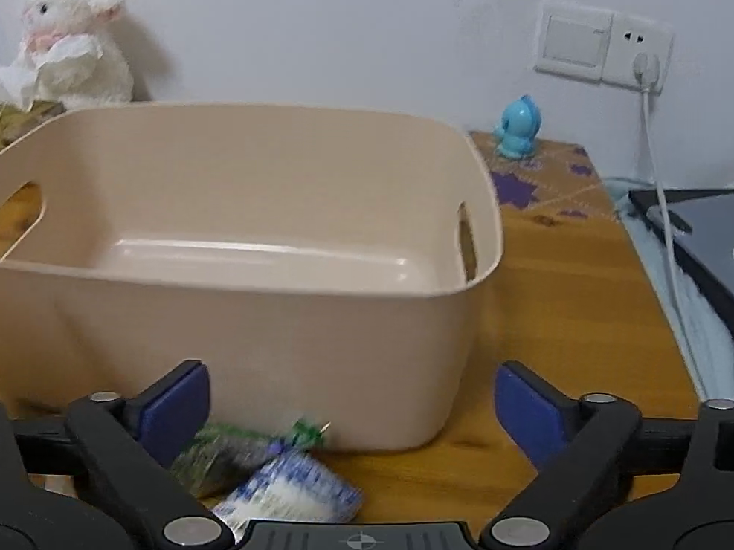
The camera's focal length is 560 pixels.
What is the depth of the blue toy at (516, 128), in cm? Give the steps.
Physical size ≈ 7.5 cm
Endpoints: (509, 159), (525, 95)
Apparent size = √((525 − 509)² + (159 − 95)²) = 66 px
Distance from the camera = focal length × physical size / apparent size = 560 × 7.5 / 66 = 63.6 cm
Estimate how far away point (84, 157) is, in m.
0.389
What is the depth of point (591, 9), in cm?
58.5
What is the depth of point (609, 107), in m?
0.650
